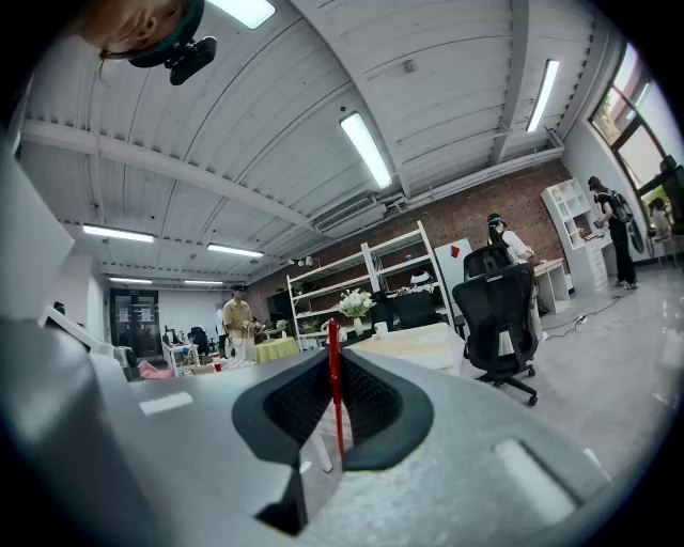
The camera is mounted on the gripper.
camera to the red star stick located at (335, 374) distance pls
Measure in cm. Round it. 8
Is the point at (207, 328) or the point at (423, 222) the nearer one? point at (423, 222)
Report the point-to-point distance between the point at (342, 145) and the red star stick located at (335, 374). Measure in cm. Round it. 229
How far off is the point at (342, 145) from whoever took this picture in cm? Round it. 170
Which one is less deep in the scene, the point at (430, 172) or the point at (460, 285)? point at (460, 285)
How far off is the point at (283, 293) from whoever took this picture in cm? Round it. 395
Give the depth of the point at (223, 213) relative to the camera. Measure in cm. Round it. 227
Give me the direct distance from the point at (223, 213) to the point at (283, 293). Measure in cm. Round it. 233
